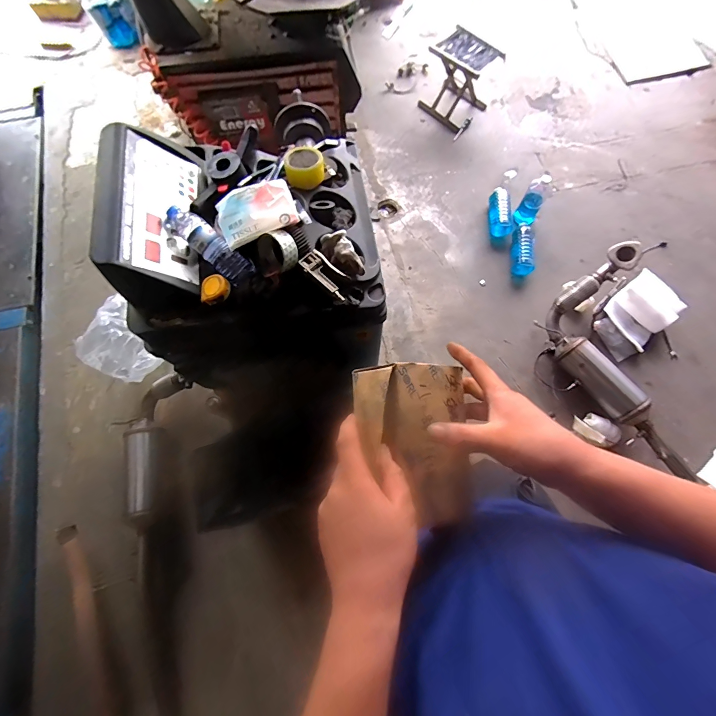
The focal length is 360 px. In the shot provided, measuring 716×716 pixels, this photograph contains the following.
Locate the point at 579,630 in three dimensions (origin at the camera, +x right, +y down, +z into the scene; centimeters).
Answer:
(14.4, 17.7, 23.5)

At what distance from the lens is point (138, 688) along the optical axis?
1114 mm

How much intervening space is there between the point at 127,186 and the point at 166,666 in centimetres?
141.0

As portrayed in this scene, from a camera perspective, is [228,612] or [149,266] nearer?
[149,266]

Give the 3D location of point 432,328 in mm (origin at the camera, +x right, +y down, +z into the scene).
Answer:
(313, -123, 1512)

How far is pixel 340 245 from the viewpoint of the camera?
790mm

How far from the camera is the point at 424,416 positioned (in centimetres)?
38.9

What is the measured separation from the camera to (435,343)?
1.499 m

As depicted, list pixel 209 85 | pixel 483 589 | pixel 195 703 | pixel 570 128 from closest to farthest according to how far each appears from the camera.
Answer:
pixel 483 589
pixel 195 703
pixel 209 85
pixel 570 128

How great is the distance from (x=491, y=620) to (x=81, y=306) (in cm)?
197.8

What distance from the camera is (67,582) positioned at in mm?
1172

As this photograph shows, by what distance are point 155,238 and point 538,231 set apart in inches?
61.53

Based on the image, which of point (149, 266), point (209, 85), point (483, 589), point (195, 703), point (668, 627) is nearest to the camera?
point (668, 627)

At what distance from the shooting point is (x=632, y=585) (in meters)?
0.244

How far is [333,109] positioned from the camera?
168.7 cm

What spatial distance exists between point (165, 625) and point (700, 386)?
2.177 meters

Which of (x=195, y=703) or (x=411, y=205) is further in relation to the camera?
(x=411, y=205)

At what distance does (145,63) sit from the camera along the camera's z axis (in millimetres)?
1514

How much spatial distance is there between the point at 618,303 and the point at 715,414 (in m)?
0.547

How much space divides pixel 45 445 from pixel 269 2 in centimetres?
186.0

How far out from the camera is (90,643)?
3.557ft

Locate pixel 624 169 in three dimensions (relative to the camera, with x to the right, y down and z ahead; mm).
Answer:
(1269, -898, 1718)

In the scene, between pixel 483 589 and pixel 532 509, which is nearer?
pixel 483 589
